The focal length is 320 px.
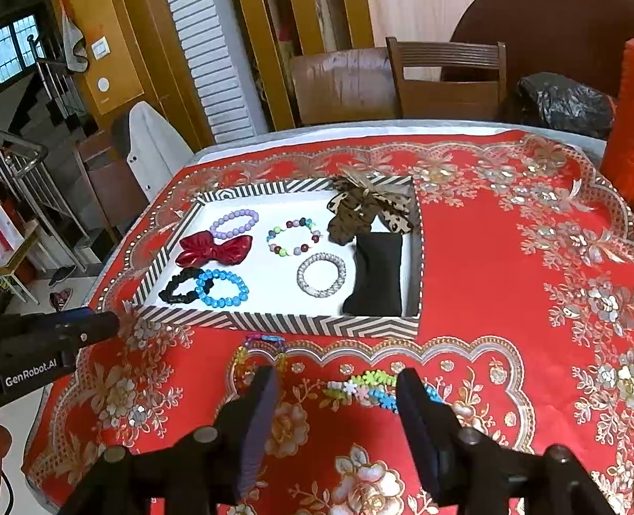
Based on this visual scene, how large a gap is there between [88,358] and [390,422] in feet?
1.291

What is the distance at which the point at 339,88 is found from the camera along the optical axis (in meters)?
0.991

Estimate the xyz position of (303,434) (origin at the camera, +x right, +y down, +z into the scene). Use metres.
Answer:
(-0.012, 0.145, 0.231)

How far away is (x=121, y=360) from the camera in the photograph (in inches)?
12.77

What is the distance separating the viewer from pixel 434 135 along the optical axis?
573 millimetres

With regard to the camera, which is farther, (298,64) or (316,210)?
(298,64)

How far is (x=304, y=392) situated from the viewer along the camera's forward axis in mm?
259

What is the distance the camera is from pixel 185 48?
96.3 centimetres

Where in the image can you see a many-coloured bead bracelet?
[364,387]

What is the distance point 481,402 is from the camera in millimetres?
216

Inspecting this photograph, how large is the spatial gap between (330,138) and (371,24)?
613 millimetres

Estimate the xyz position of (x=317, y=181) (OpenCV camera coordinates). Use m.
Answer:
(0.000, -0.108, 0.438)

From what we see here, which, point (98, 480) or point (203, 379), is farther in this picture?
point (203, 379)

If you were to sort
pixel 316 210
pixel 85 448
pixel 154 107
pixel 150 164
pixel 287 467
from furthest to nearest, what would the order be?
1. pixel 154 107
2. pixel 150 164
3. pixel 316 210
4. pixel 85 448
5. pixel 287 467

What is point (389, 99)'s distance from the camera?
37.99 inches

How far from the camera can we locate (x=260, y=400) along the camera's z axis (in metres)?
0.095

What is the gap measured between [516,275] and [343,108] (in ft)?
3.043

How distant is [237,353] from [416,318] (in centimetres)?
17.8
